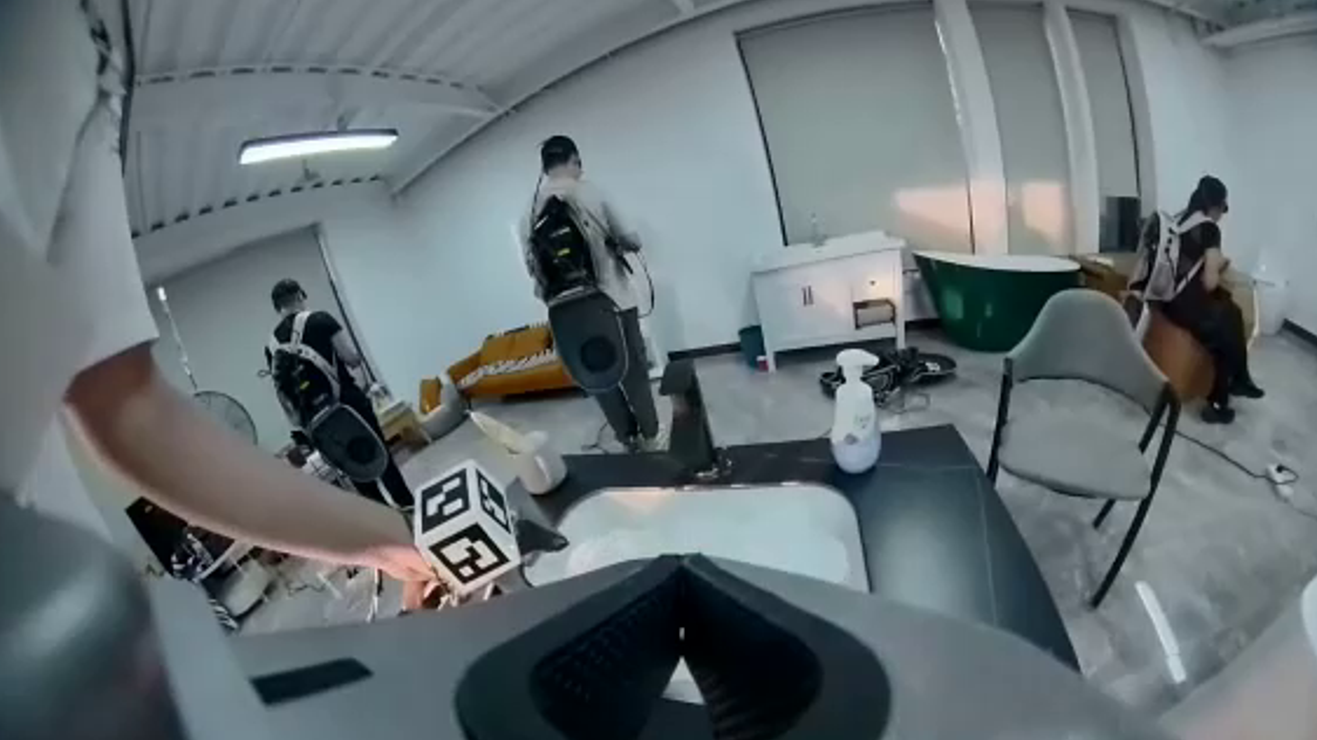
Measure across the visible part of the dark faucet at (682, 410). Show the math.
True span ~ 19.5 cm
Endpoints: (668, 365), (705, 481)
Apparent span = sqrt((705 - 668)**2 + (481 - 365)**2) = 122 px
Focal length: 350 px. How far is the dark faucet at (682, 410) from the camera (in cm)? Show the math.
Depth = focal length * true span / apparent span = 350 * 19.5 / 122 = 55.9 cm
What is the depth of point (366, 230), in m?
3.227
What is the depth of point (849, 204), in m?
2.445
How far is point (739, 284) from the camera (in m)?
2.912
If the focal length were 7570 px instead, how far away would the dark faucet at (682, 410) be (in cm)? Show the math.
Depth = focal length * true span / apparent span = 7570 * 19.5 / 122 = 1210.0 cm
